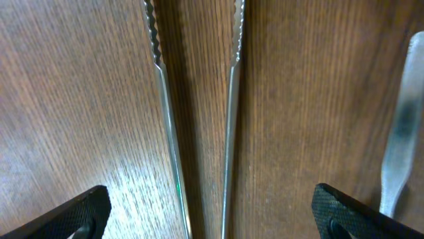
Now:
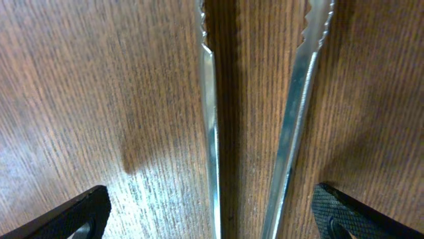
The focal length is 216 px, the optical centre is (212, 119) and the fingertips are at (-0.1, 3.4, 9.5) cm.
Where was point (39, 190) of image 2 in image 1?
[36, 183]
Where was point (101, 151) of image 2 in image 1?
[87, 146]
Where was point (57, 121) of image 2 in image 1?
[50, 124]
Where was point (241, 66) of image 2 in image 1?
[190, 76]
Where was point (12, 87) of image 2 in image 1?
[11, 98]
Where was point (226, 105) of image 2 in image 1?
[182, 107]
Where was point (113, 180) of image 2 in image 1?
[98, 170]
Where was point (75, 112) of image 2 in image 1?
[64, 116]
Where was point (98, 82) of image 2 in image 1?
[81, 92]
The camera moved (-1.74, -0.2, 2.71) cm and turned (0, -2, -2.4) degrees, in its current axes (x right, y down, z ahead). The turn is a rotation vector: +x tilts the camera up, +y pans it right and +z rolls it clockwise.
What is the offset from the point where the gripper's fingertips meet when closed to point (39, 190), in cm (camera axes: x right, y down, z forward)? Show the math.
Match in image 1: (36, 183)
Lens distortion: small
Corrected for the turn = (36, 183) rotated by (0, 2, 2.4) degrees = (46, 174)
Parallax in y = 174 − 190 = -16 px
Pixels from centre = 174 − 119 = 55 px
Depth = (focal length × move down − pixels from centre × move ahead) ÷ parallax = (216 × (-0.2) − 55 × 2.71) ÷ (-16) = (-43.2 − 149.05) ÷ (-16) = -192.25 ÷ (-16) = 12.0 cm
Right of the camera ≈ -9.8 cm
Down from the camera ≈ 4.0 cm
From the fingertips = (right, down, depth) − fingertips = (-9.8, 4.0, 12.0) − (-0.1, 3.4, 9.5) = (-9.7, 0.6, 2.5) cm
Between the fingers? no
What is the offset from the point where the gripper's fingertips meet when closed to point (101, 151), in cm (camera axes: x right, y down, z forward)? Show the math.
Match in image 1: (87, 146)
Lens distortion: small, but the parallax is too slight for a reliable depth
Estimated depth ≈ 10.1 cm
Right of the camera = (x − centre x) × depth ÷ focal length = (101 − 212) × 10.1 ÷ 216 = -5.2 cm
Down from the camera = (y − centre y) × depth ÷ focal length = (151 − 119) × 10.1 ÷ 216 = 1.5 cm
From the fingertips = (right, down, depth) − fingertips = (-5.2, 1.5, 10.1) − (-0.1, 3.4, 9.5) = (-5.1, -1.9, 0.6) cm
Between the fingers? no
